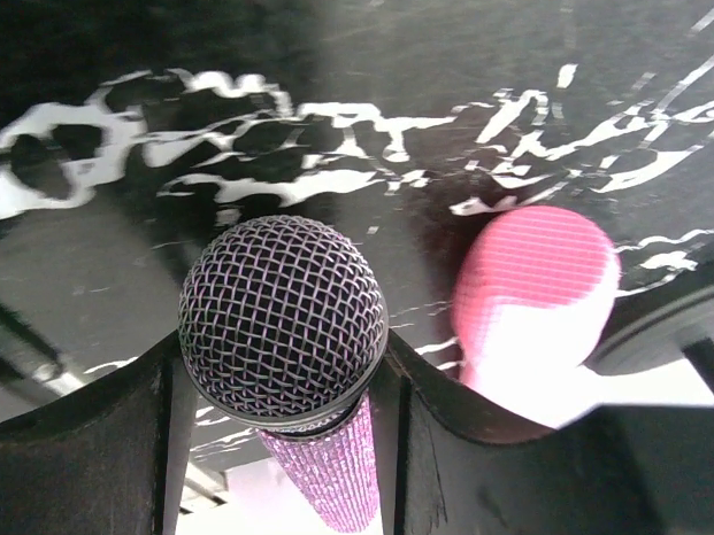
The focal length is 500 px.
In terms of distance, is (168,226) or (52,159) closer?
(52,159)

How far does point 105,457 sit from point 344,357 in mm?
53

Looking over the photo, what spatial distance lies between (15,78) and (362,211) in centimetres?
8.6

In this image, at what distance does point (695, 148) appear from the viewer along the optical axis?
16.5 cm

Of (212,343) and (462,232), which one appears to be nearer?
(212,343)

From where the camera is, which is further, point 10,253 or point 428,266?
point 428,266

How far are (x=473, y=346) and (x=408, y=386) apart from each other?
0.075 meters

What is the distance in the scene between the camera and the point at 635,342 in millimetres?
283

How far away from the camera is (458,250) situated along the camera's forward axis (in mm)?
173

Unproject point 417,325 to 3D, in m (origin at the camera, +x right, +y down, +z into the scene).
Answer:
(0.025, 0.025, 0.217)

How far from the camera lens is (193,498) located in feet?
1.193

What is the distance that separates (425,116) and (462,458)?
8.3cm

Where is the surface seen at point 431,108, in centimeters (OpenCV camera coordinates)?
(1.7, -3.6, 11.5)

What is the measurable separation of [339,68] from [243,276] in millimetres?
47

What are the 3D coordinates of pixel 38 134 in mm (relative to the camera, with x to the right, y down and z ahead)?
(-60, -25, 88)

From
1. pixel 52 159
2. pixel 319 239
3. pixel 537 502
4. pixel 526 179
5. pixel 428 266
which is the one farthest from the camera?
pixel 428 266

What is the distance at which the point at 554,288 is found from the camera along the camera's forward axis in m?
0.135

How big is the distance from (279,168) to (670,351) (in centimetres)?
28.6

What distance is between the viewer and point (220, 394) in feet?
0.351

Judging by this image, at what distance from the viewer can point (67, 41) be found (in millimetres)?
76

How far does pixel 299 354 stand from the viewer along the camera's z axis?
0.103 meters

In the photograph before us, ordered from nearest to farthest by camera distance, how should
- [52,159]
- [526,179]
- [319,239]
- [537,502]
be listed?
[537,502]
[52,159]
[319,239]
[526,179]

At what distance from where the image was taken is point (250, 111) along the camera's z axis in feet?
0.326
